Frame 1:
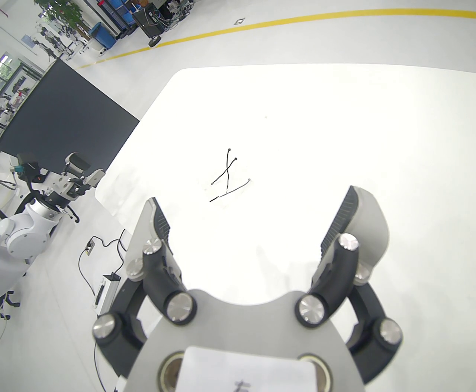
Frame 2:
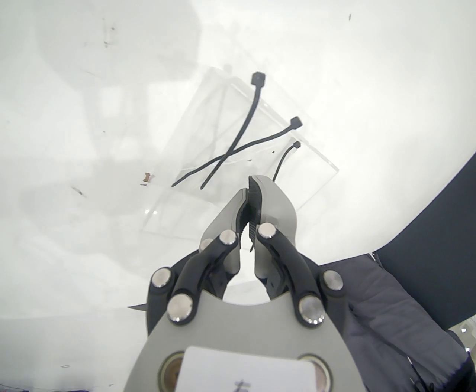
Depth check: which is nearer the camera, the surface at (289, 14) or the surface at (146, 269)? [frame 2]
The surface at (289, 14).

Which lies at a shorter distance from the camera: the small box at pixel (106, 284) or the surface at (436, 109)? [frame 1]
The surface at (436, 109).

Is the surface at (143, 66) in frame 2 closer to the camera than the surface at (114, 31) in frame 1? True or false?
True.

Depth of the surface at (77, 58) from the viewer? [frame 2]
~74mm.

